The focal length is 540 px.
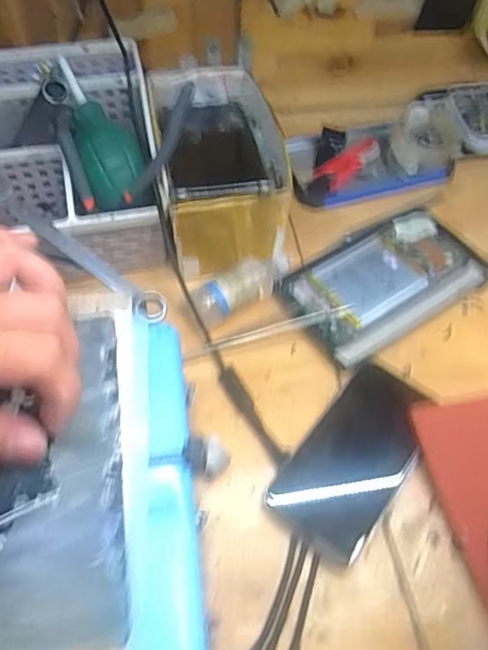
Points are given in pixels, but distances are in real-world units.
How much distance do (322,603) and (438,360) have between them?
19.8 cm

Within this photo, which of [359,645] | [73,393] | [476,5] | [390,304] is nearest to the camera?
[73,393]

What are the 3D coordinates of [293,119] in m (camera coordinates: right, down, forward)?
(0.058, -0.243, 0.618)

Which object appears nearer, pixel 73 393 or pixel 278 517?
pixel 73 393

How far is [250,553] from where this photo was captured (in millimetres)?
361

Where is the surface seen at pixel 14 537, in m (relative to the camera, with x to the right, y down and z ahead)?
(-0.096, 0.088, 0.233)

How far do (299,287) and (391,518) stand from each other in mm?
191

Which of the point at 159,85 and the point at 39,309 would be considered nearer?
the point at 39,309

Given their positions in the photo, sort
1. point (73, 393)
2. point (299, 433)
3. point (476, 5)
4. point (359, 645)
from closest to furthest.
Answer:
point (73, 393), point (359, 645), point (299, 433), point (476, 5)

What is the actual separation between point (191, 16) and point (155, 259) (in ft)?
0.791

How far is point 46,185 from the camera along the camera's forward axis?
0.460 m

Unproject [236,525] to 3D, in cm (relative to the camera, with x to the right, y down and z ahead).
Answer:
(-0.5, 13.1, 37.0)

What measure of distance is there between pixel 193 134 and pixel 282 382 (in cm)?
26.9

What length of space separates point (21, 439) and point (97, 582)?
0.067m

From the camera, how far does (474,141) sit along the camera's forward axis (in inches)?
21.96

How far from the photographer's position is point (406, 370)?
0.429 m

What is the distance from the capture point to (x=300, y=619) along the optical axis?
34.2 centimetres

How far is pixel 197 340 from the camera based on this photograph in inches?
17.43

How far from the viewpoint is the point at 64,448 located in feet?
0.832

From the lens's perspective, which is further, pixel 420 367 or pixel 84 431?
pixel 420 367

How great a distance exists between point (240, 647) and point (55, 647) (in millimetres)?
155

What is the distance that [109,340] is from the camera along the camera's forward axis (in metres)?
0.286

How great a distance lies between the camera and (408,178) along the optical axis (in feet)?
1.768
